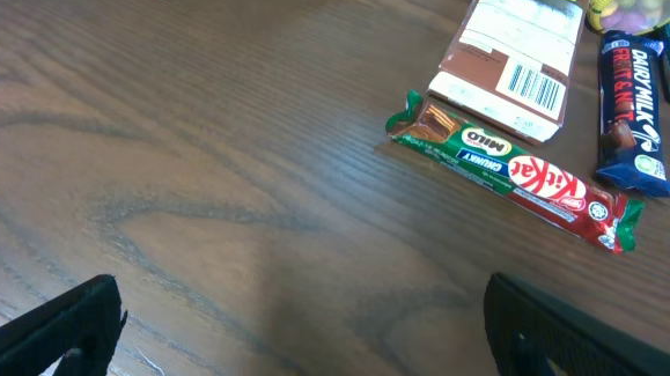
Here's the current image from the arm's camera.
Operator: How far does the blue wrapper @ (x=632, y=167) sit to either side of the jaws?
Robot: right by 187mm
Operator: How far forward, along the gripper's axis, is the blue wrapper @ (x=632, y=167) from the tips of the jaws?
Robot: 119mm
